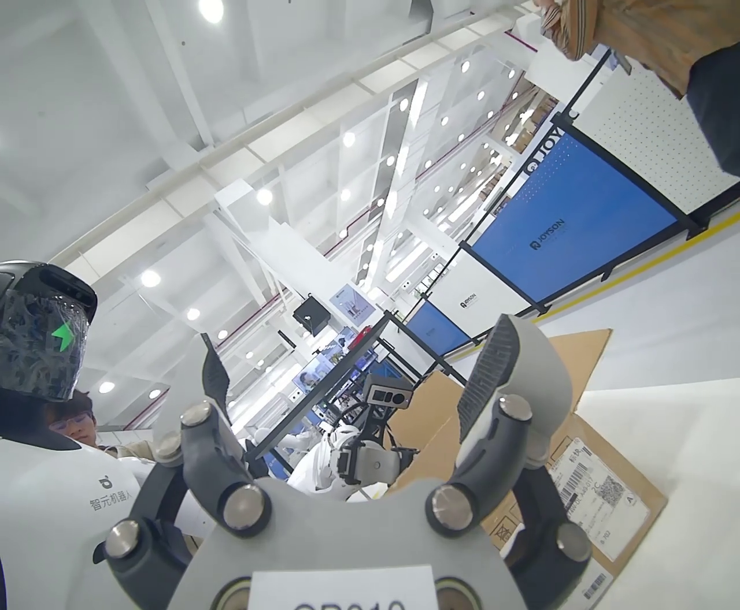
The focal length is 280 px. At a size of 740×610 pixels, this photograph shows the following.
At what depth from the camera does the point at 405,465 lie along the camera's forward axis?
0.343 m

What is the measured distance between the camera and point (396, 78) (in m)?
3.557

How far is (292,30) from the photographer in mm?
2907

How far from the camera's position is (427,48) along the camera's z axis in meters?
3.658

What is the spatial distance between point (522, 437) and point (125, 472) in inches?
22.11

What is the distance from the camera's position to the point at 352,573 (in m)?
0.046

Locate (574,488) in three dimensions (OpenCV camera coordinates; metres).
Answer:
(0.225, 0.198, 0.285)

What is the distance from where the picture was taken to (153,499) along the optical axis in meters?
0.068

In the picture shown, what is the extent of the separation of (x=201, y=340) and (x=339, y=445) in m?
0.363

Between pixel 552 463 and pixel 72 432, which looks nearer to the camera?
pixel 552 463

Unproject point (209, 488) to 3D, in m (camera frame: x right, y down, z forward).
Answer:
(-0.034, 0.041, 0.061)

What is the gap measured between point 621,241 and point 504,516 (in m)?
2.678

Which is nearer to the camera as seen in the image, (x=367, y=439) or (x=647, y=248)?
(x=367, y=439)

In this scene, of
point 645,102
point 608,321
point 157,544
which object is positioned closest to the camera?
point 157,544

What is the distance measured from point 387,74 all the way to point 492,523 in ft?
15.198

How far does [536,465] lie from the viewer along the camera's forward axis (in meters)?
0.073

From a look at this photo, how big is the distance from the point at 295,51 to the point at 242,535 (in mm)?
4332

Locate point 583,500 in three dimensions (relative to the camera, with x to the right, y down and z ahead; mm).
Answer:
(234, 210, 282)

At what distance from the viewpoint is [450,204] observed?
6493mm

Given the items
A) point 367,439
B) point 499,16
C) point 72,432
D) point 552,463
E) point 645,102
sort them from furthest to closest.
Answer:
point 499,16
point 645,102
point 72,432
point 367,439
point 552,463

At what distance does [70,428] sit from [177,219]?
290.9 centimetres

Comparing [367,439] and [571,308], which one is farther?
[571,308]

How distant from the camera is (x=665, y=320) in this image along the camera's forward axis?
1403 millimetres
